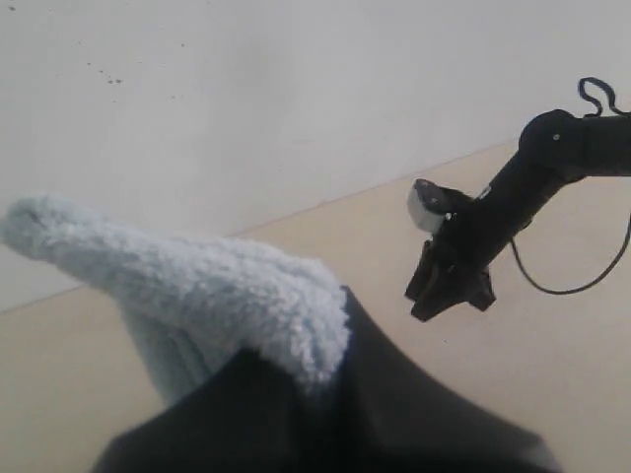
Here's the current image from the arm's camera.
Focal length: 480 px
Tell me the depth offset from the point at (368,326) to the point at (366,84). -> 68.8 cm.
From the camera, how far is the point at (585,383)? -> 60.5 cm.
What's the straight distance from the point at (368,326) over to the point at (533,249)? -> 77.8 cm.
